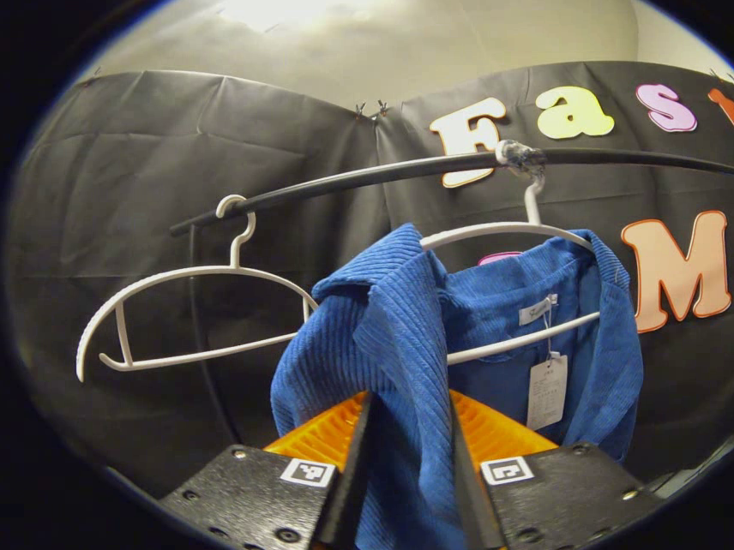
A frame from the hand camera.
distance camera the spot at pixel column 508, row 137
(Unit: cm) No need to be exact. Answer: 57 centimetres
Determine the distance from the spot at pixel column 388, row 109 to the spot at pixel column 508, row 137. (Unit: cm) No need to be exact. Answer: 54 centimetres
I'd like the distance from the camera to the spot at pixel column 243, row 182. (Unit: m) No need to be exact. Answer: 0.58 metres
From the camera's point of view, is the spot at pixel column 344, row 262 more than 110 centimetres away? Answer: no
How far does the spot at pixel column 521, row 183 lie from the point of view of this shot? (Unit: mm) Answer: 549 millimetres
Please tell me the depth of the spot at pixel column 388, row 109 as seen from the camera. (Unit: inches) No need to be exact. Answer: 35 inches
